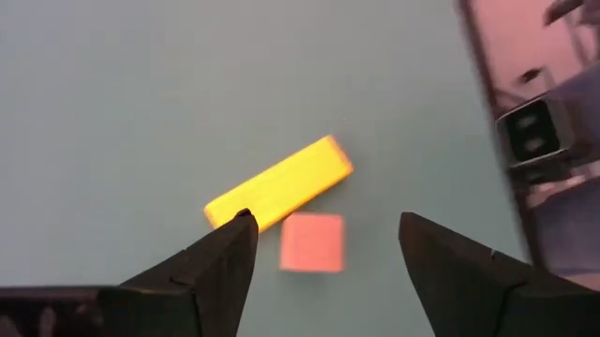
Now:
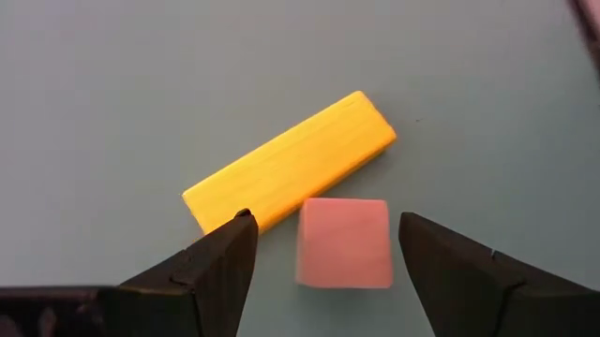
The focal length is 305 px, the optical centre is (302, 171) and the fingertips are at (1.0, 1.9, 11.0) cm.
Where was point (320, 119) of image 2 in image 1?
[302, 155]
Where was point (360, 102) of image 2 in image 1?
[330, 143]
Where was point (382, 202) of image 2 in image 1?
[339, 216]
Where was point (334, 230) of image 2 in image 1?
[309, 235]
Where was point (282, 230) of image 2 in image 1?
[271, 233]
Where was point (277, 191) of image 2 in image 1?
[271, 206]
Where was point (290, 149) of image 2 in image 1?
[281, 176]
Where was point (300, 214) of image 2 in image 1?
[284, 223]
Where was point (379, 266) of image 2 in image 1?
[336, 257]
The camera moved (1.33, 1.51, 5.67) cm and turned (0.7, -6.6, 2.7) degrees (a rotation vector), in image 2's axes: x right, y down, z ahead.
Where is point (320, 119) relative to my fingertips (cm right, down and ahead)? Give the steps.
In image 1: (302, 155)
Lens distortion: small
Without the rotation = (302, 155) rotated by (-0.7, 6.6, -2.7) degrees = (337, 158)
Shift in y = 158 - 119 = 39 px
Pixels from centre = 158 - 171 = -13 px
Depth = (focal length × move down - pixels from centre × move ahead) / shift = (305 × 1.51 - (-13) × 5.67) / 39 = (460.55 - (-73.71)) / 39 = 534.26 / 39 = 13.7 cm
Right of the camera = (x - centre x) × depth / focal length = (320 - 302) × 13.7 / 305 = 0.8 cm
Down from the camera = (y - centre y) × depth / focal length = (119 - 171) × 13.7 / 305 = -2.3 cm
Offset = (right, down, depth) - fingertips = (0.8, -2.3, 13.7) - (1.0, 1.9, 11.0) = (-0.2, -4.2, 2.7) cm
Between the fingers? no
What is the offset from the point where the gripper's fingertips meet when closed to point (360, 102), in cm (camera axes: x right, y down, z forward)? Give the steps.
In image 1: (330, 143)
Lens distortion: small
Without the rotation = (330, 143) rotated by (-0.7, 6.6, -2.7) degrees = (365, 144)
Shift in y = 144 - 102 = 42 px
Pixels from centre = 144 - 171 = -27 px
Depth = (focal length × move down - pixels from centre × move ahead) / shift = (305 × 1.51 - (-27) × 5.67) / 42 = (460.55 - (-153.09)) / 42 = 613.64 / 42 = 14.6 cm
Right of the camera = (x - centre x) × depth / focal length = (360 - 302) × 14.6 / 305 = 2.8 cm
Down from the camera = (y - centre y) × depth / focal length = (102 - 171) × 14.6 / 305 = -3.3 cm
Offset = (right, down, depth) - fingertips = (2.8, -3.3, 14.6) - (1.0, 1.9, 11.0) = (1.8, -5.2, 3.6) cm
Between the fingers? no
